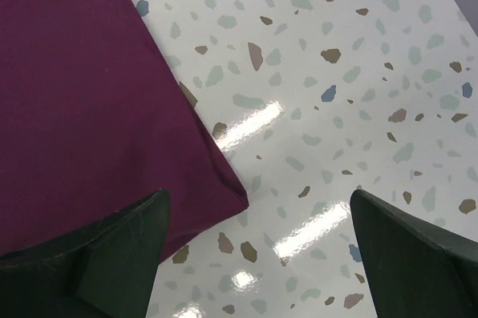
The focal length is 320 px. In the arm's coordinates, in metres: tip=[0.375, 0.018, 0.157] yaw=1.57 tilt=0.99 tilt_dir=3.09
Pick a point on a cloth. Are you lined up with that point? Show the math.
Cloth: pixel (100, 127)
Where the gripper would land if lowered vertically: (250, 196)
Gap right in the picture ≈ -0.133 m
Gap up in the picture ≈ 0.060 m
Picture right, in the arm's axes = (cos(yaw), sin(yaw)) = (cos(1.57), sin(1.57)) = (0.001, 1.000)
Picture up, in the arm's axes = (-sin(yaw), cos(yaw)) = (-1.000, 0.001)
Move = gap right × picture right + gap up × picture up = -0.133 × (0.001, 1.000) + 0.060 × (-1.000, 0.001) = (-0.060, -0.133) m
New position = tip + move = (0.375, 0.018) + (-0.060, -0.133) = (0.315, -0.115) m
Length of the move = √((-0.060)² + (-0.133)²) = 0.146 m
Lined up (within 0.02 m)? 0.146 ≥ 0.02, so no
